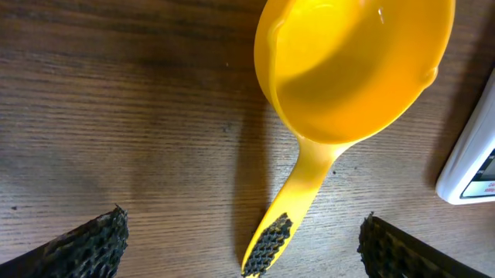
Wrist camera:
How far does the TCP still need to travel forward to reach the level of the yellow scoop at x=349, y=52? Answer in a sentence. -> In the gripper's forward direction, the gap from the tips to the yellow scoop at x=349, y=52 measures 3.9 cm.
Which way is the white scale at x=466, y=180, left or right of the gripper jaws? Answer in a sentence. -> Relative to the gripper, the white scale at x=466, y=180 is on the right.
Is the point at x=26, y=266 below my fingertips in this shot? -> Yes.
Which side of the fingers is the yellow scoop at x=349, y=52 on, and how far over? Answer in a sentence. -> In the left-right direction, the yellow scoop at x=349, y=52 is displaced from the claw by 4.3 cm right.
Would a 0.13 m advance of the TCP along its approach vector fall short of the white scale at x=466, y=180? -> No
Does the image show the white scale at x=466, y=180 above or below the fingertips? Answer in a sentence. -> The white scale at x=466, y=180 appears above the fingertips in the image.
